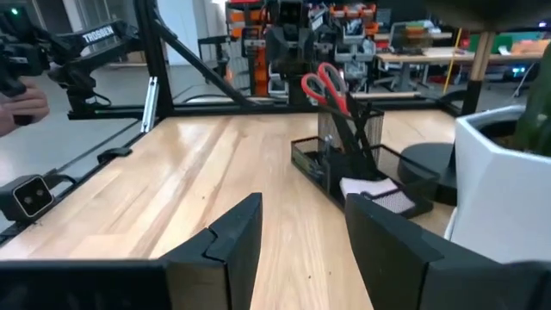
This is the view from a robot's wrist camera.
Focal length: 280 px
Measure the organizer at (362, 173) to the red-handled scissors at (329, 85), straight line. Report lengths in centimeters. around 14.9 cm
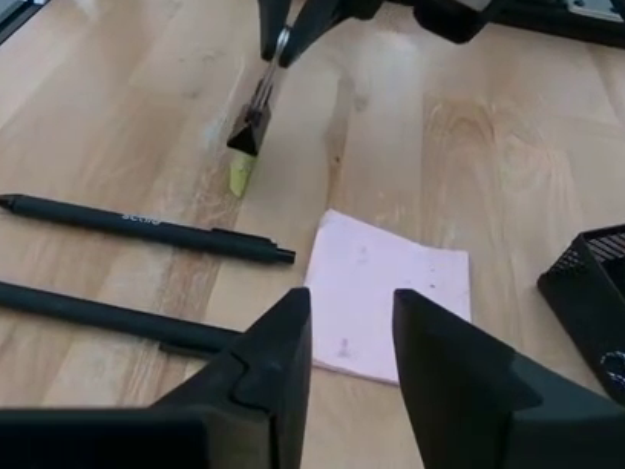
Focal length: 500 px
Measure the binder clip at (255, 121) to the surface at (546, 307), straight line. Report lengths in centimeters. around 16.7 cm
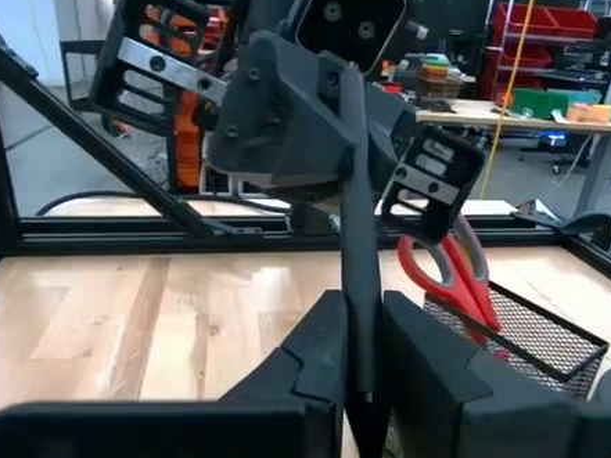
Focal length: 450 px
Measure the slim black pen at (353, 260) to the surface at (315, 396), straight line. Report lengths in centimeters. around 5.6 cm
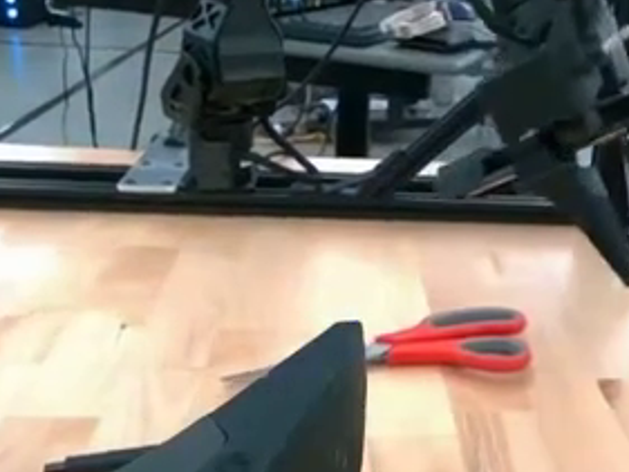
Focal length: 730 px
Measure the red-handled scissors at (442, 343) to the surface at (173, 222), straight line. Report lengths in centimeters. around 29.2 cm
